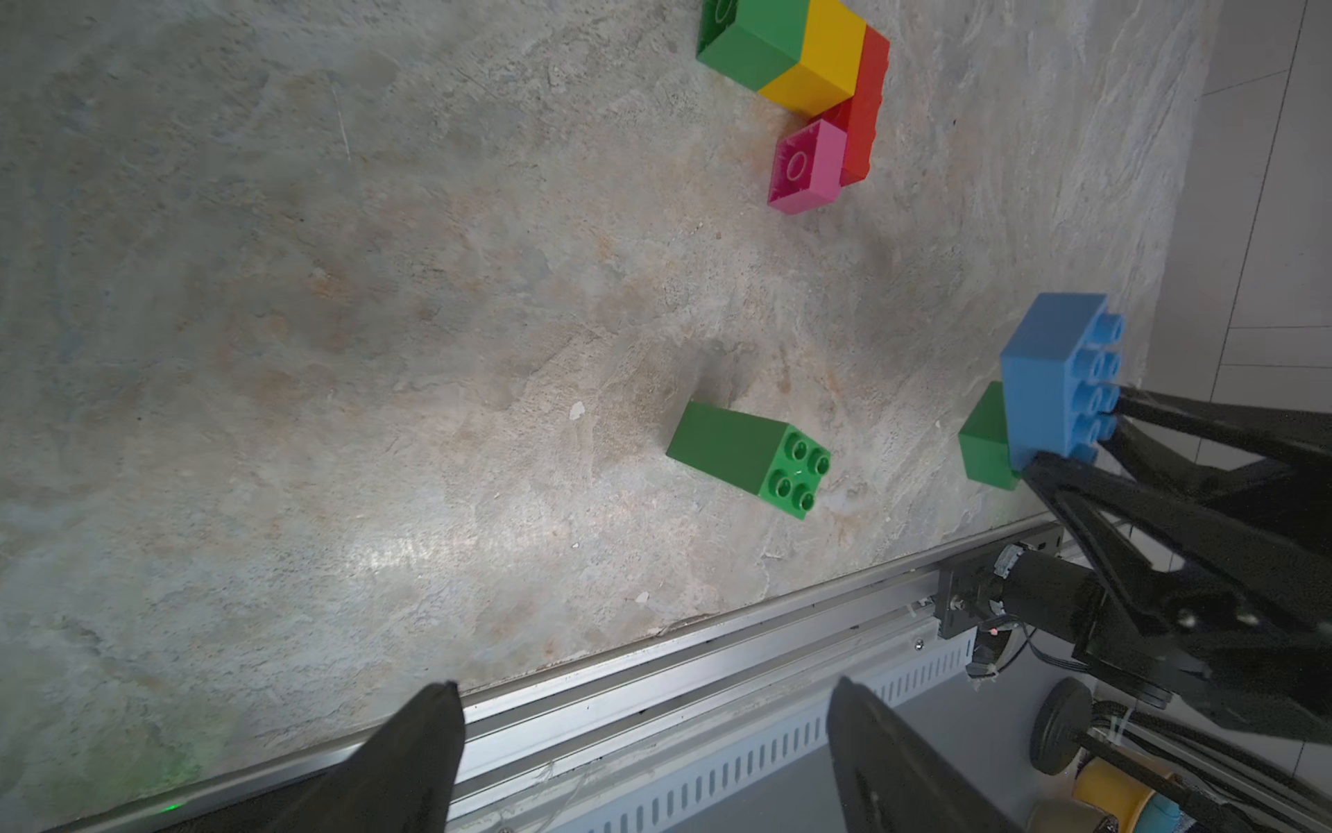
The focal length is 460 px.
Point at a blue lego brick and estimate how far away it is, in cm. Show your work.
Pixel: (1056, 359)
Edges: (1060, 455), (1063, 294)
Size in pixels = sqrt((1063 - 1060)^2 + (455 - 294)^2) = 161 px
True size: about 5.6 cm
Distance = focal length * true size / size in pixels = 460 * 5.6 / 161 = 16.0 cm
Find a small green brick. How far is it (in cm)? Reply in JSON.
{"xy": [982, 438], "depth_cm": 20.4}
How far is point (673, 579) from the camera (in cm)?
27.3
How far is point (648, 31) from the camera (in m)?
0.21
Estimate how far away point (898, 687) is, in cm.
40.5
